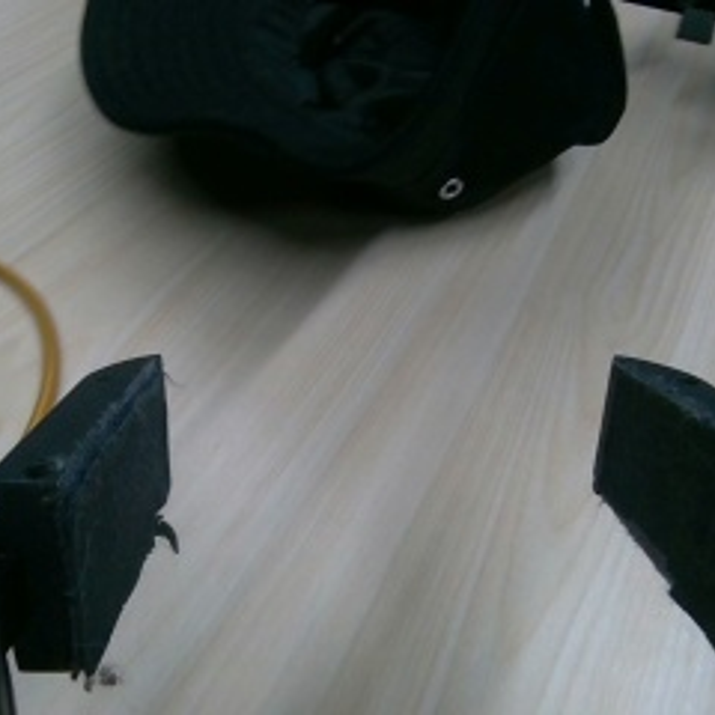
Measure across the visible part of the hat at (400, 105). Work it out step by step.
Real size ≈ 20.5 cm
Edges: (99, 105), (624, 105)
Size in pixels = 624 − 99 = 525 px
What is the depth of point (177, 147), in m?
0.311
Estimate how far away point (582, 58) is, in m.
0.236
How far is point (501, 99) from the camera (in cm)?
22.6
